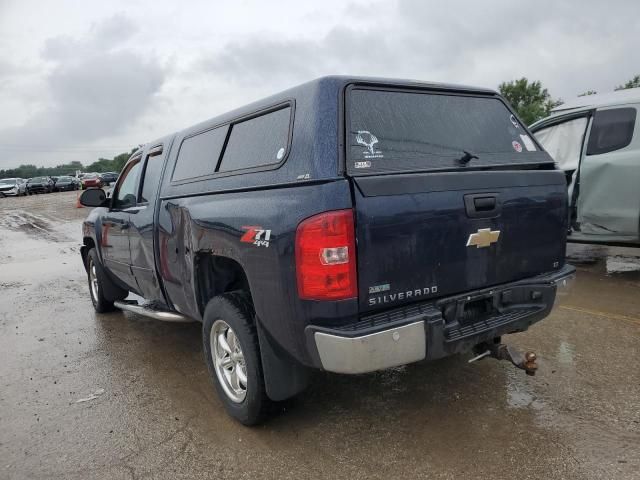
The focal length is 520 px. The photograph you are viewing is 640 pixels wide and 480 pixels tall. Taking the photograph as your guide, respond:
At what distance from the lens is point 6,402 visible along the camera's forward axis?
3.86m

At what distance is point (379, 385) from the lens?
12.0 ft

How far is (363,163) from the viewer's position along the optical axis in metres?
2.58

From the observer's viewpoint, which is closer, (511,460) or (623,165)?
(511,460)

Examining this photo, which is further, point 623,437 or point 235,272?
point 235,272

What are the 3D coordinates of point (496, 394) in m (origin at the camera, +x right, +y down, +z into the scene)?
(1.16, 1.02, 3.40)

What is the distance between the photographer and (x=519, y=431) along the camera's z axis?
2.94 m

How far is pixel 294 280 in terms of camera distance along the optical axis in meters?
2.49

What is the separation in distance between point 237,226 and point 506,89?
4524 cm

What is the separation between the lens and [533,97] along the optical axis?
42.9 m

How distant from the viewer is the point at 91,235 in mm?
5828

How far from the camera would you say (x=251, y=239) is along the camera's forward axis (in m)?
2.76

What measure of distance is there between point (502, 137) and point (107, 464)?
310cm

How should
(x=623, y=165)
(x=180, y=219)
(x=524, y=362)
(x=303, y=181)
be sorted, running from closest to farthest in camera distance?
1. (x=303, y=181)
2. (x=524, y=362)
3. (x=180, y=219)
4. (x=623, y=165)

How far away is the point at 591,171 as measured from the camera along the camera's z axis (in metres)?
6.04

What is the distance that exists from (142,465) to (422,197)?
6.98ft

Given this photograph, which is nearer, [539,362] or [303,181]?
[303,181]

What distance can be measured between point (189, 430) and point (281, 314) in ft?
3.91

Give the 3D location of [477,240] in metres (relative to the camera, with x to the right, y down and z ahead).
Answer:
(0.84, 0.00, 2.77)

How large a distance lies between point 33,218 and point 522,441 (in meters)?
21.0

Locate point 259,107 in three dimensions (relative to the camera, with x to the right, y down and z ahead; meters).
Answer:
(-0.38, -0.82, 3.21)

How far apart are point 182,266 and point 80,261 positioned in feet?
24.5

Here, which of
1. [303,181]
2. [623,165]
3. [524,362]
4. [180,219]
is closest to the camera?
[303,181]
